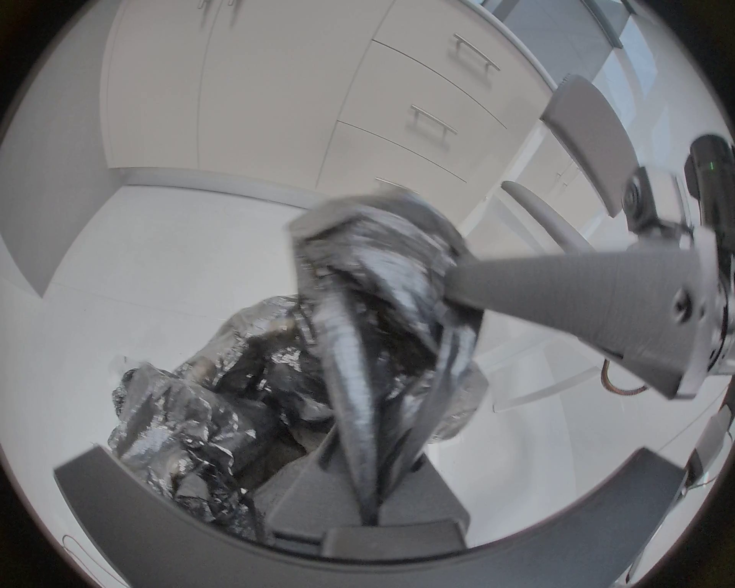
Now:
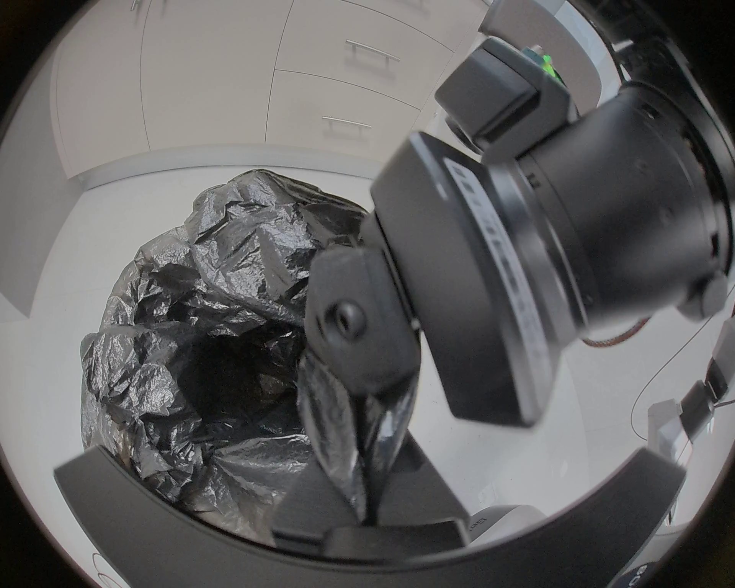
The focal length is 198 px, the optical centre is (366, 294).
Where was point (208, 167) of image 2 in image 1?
[253, 199]
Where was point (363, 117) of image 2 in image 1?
[413, 183]
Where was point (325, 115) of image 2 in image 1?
[378, 175]
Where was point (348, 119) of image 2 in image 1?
[399, 183]
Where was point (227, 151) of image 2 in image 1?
[276, 189]
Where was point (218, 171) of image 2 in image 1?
[264, 205]
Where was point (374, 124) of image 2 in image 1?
[421, 191]
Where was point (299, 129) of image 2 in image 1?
[351, 184]
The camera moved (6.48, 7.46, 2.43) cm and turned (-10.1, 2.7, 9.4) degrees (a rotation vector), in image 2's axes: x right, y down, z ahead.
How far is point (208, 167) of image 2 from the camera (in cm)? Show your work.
Match in image 1: (253, 199)
Lens distortion: too large to triangulate
Depth ≈ 49.0 cm
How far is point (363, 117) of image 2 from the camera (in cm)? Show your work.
Match in image 1: (413, 183)
Lens distortion: too large to triangulate
Depth ≈ 48.2 cm
